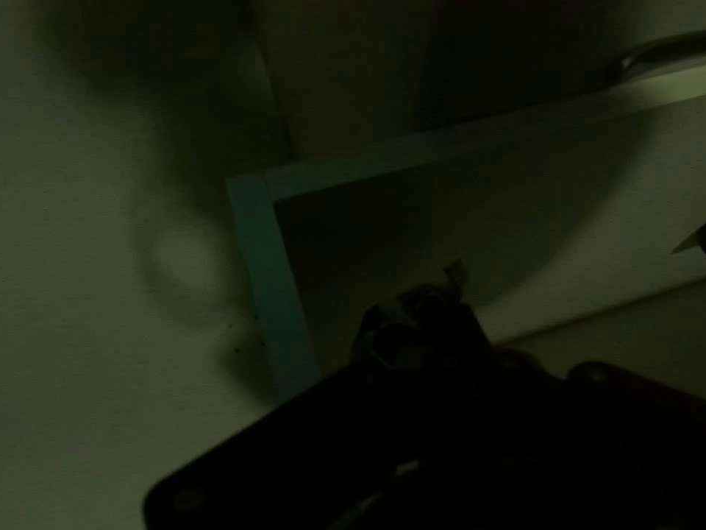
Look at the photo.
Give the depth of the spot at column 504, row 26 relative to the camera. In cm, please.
15.6
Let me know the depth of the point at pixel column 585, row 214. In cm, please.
28.9
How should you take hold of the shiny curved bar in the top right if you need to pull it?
Grip it firmly and pull slowly.
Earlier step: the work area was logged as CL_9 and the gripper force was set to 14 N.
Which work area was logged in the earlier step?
The work area was logged as CL_9.
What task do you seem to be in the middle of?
Unclear; perhaps opening or closing a drawer.
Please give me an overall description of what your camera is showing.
The view is very dim and has a greenish tint, with the dark shape of a gripper filling the lower part. Beyond it are pale flat surfaces with soft shadows, including a panel with a lighter edge that looks teal on its left side. A shiny curved bar, possibly a handle, is partly visible in the top right.
